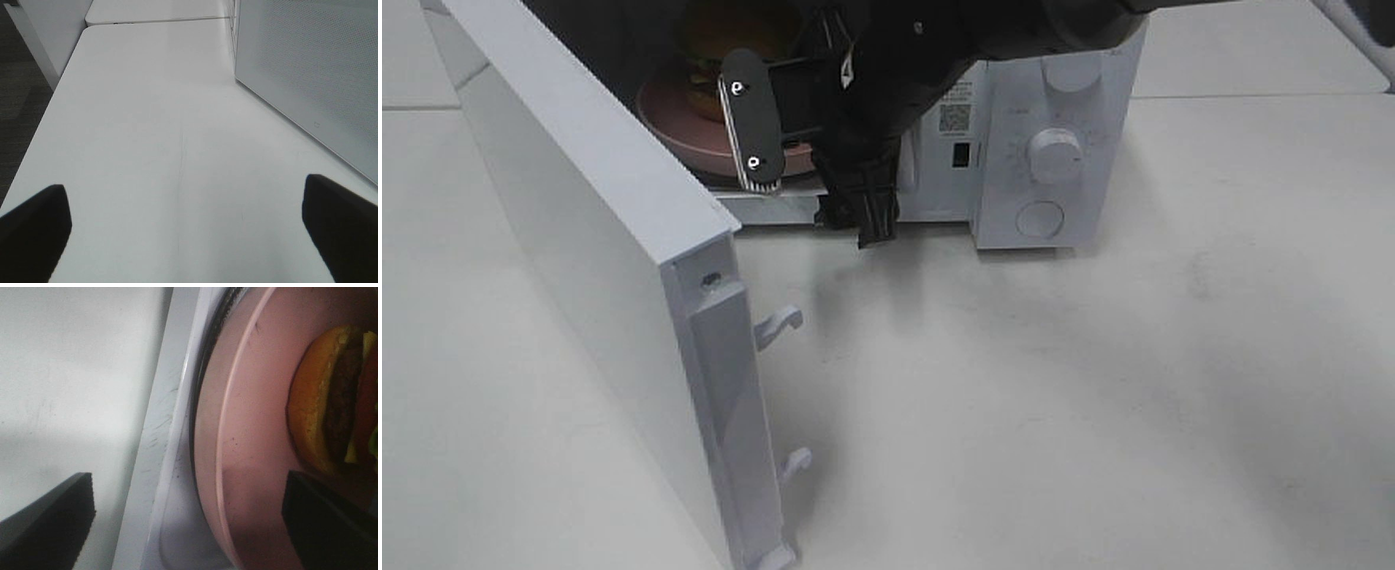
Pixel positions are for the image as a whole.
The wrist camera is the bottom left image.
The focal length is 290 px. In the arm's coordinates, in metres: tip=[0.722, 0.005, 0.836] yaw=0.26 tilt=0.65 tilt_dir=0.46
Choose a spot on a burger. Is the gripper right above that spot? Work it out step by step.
Burger: at (333, 405)
Going straight down, the gripper lands at: (105, 439)
Offset right in the picture ≈ 0.111 m
Offset up in the picture ≈ 0.023 m
Picture right, in the arm's axes = (cos(yaw), sin(yaw)) = (cos(0.26), sin(0.26)) = (0.966, 0.257)
Picture up, in the arm's axes = (-sin(yaw), cos(yaw)) = (-0.257, 0.966)
Move = offset right × picture right + offset up × picture up = 0.111 × (0.966, 0.257) + 0.023 × (-0.257, 0.966) = (0.101, 0.051) m
Goal = tip + move = (0.722, 0.005) + (0.101, 0.051) = (0.823, 0.056) m
Distance to move = √(0.101² + 0.051²) = 0.113 m
Lined up (within 0.02 m)? 0.113 ≥ 0.02, so no
